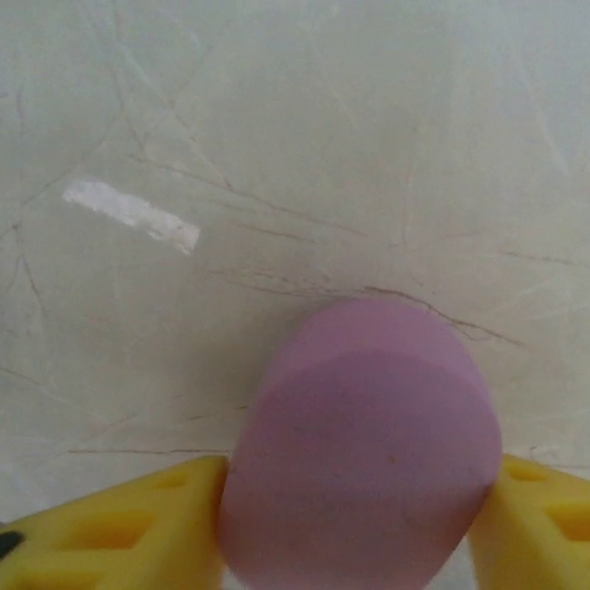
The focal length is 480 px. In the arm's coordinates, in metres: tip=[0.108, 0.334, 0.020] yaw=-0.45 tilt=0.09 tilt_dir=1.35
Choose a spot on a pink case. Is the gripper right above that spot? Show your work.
Pink case: pixel (363, 443)
Going straight down, the gripper lands at: (346, 478)
Gap right in the picture ≈ 0.003 m
Gap up in the picture ≈ 0.020 m
Picture right, in the arm's axes = (cos(yaw), sin(yaw)) = (cos(-0.45), sin(-0.45)) = (0.900, -0.435)
Picture up, in the arm's axes = (-sin(yaw), cos(yaw)) = (0.435, 0.900)
Move = gap right · picture right + gap up · picture up = 0.003 · (0.900, -0.435) + 0.020 · (0.435, 0.900) = (0.011, 0.017) m
Target = tip + move = (0.108, 0.334) + (0.011, 0.017) = (0.119, 0.351) m
Length of the move = √(0.011² + 0.017²) = 0.02025 m
Lined up (within 0.02 m)? 0.02025 ≥ 0.02, so no
